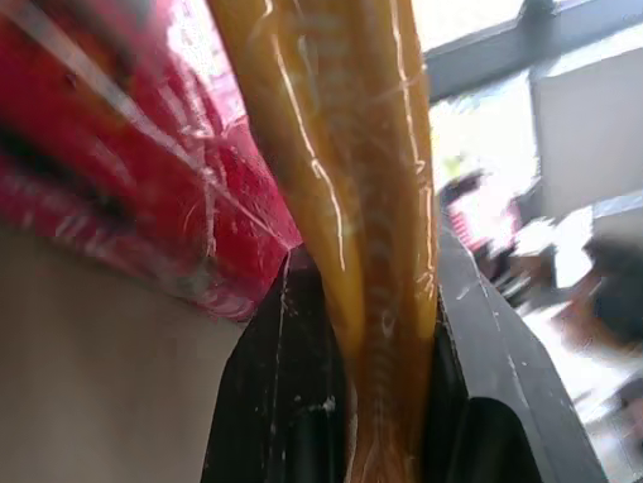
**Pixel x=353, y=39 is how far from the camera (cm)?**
About 5.7 centimetres.

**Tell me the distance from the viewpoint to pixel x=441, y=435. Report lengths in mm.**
Around 64 millimetres.

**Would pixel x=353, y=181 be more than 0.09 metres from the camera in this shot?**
no

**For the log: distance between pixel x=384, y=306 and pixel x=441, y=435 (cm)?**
About 1.8 centimetres.

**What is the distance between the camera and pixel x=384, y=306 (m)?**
0.064 metres, roughly.

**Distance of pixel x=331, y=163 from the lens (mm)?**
60 millimetres or so.

